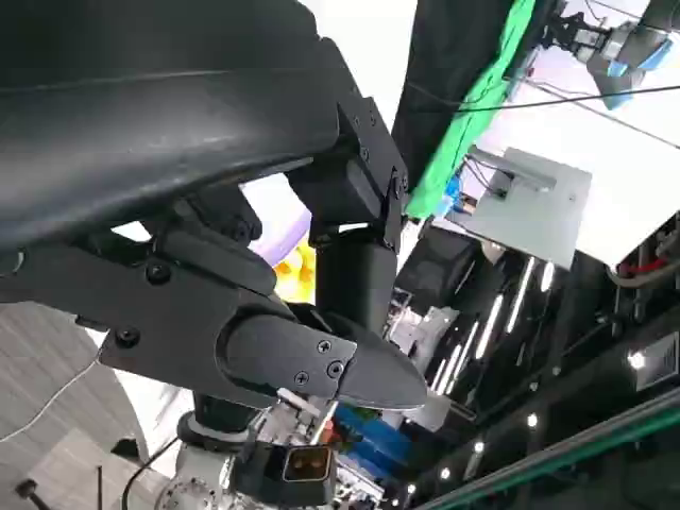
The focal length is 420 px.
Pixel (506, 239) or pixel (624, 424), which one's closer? Pixel (506, 239).
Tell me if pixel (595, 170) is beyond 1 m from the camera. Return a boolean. True
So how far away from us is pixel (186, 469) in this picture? Approximately 0.32 m.
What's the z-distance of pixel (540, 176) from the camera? Approximately 1.48 m.
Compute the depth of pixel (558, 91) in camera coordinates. Approximately 1.86 m.
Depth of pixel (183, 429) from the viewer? Approximately 0.33 m.
